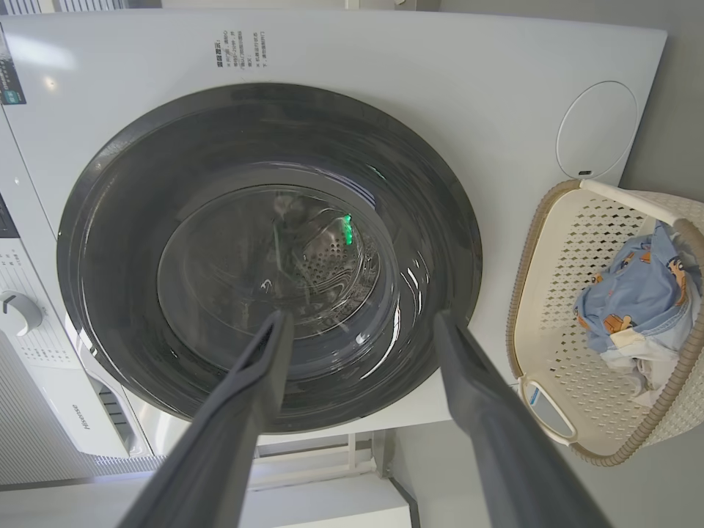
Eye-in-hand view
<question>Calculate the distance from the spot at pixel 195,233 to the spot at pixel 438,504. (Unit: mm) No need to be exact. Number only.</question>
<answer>1266</answer>
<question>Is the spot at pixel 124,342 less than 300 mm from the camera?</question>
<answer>No</answer>
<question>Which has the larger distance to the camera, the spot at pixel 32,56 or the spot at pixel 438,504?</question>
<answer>spot at pixel 438,504</answer>
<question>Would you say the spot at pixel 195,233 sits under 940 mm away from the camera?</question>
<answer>Yes</answer>
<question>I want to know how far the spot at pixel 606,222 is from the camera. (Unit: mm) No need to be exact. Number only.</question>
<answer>435</answer>
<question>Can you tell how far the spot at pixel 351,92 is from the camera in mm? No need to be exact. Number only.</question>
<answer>344</answer>
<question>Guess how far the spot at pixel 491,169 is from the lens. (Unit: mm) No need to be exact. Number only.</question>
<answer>408</answer>
